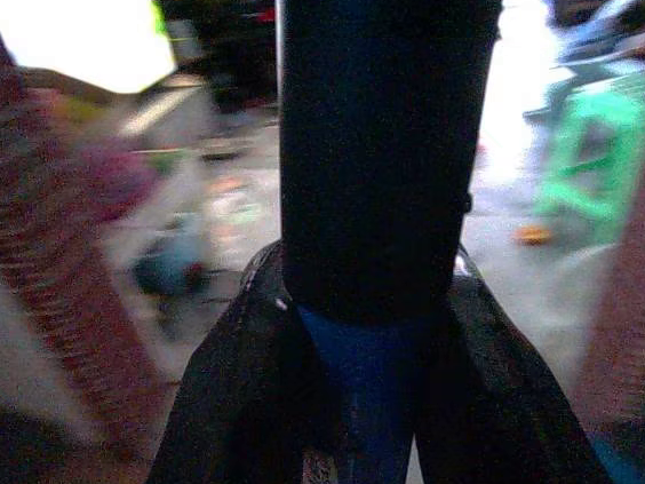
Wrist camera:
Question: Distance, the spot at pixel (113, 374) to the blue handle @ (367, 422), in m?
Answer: The distance is about 0.945 m.

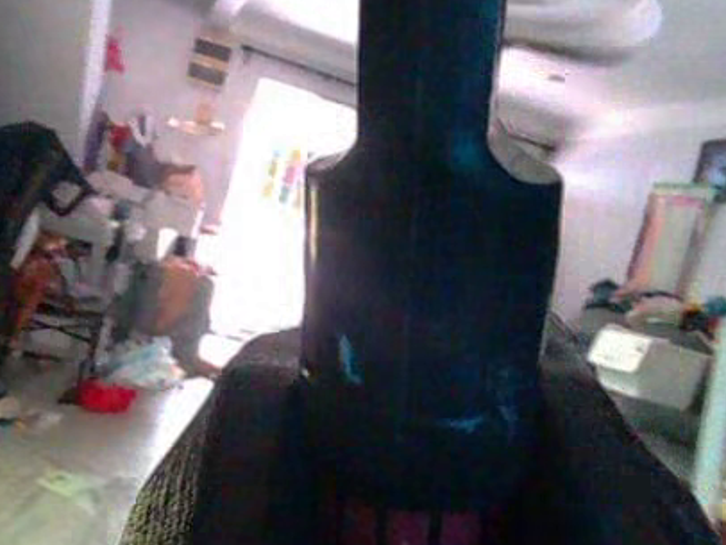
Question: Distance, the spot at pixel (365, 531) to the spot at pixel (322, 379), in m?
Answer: The distance is about 0.015 m.

